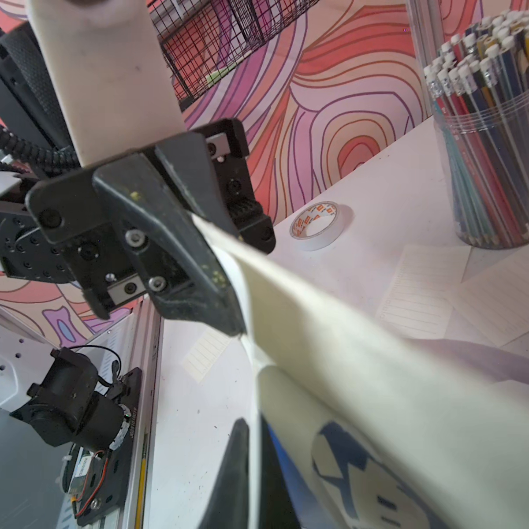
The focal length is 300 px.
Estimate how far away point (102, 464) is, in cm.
41.0
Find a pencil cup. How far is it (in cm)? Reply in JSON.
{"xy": [494, 138], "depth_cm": 25.5}
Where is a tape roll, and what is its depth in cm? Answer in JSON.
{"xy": [321, 214], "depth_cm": 52.5}
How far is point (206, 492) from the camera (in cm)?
31.5
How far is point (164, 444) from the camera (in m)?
0.390
